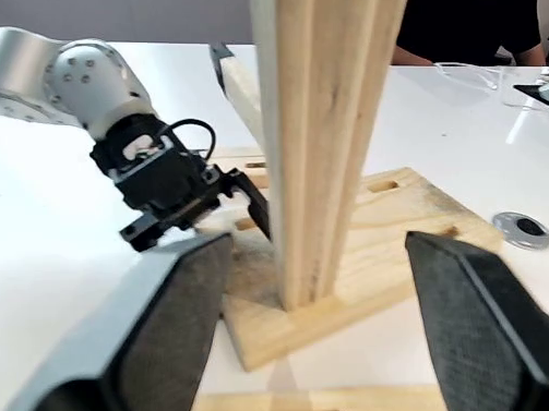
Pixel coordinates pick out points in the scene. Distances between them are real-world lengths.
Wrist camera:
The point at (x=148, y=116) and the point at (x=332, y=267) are 166 mm apart.
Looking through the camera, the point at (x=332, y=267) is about 192 mm away.
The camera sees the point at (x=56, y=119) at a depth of 269 mm.
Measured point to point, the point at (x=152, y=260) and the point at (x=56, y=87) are 225 mm apart.
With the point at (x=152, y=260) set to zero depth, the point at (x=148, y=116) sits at 175 mm.
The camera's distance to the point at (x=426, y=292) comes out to 81 mm.
